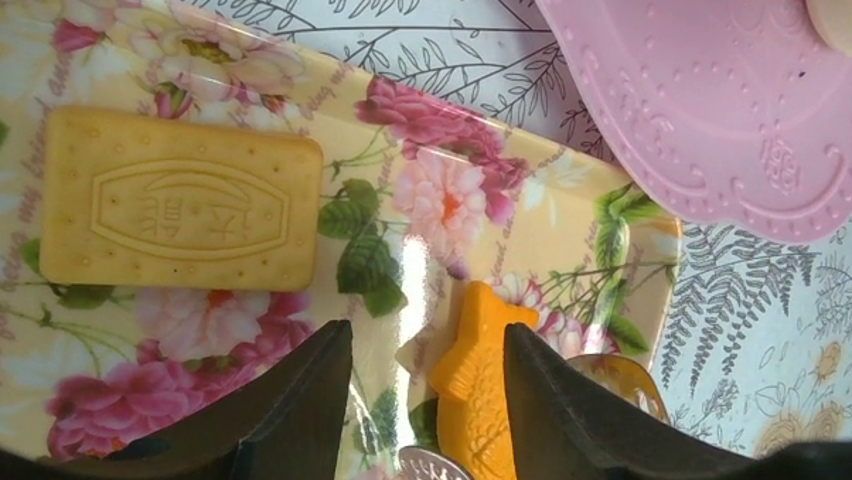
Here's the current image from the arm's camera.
(1) If this photo were flipped upside down, would the yellow biscuit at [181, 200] appear above the orange fish-shaped cake?
Solution: no
(2) Is the gripper's horizontal pixel coordinate larger or smaller than the yellow biscuit's, when x is measured from the left edge of the camera image?
Solution: larger
(3) Hit the yellow biscuit sideways toward the farthest side edge of the frame. Which way is that, left or right?
Solution: right
